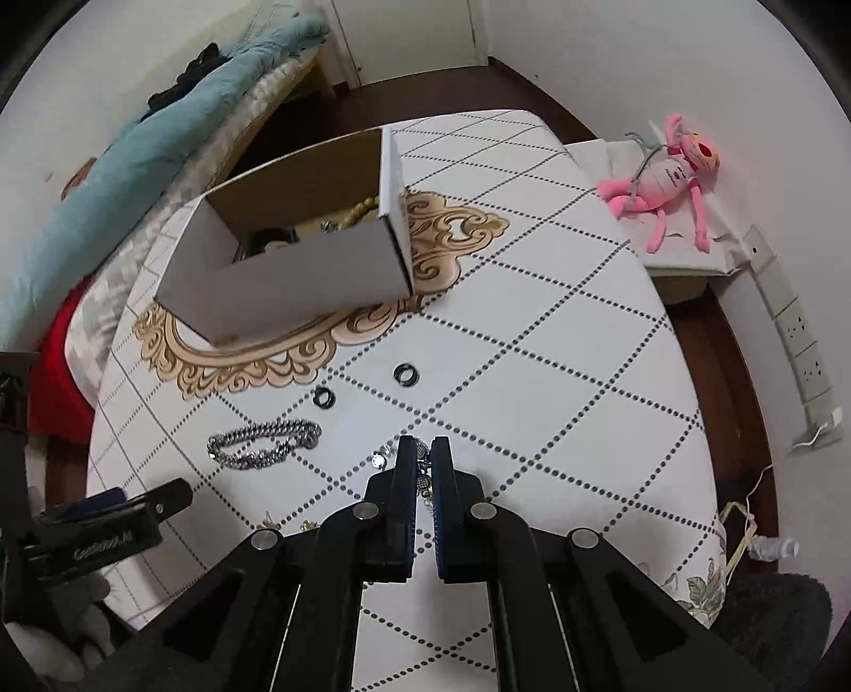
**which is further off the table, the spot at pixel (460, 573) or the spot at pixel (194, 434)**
The spot at pixel (460, 573)

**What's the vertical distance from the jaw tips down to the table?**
0.043 meters

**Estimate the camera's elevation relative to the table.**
0.174 meters

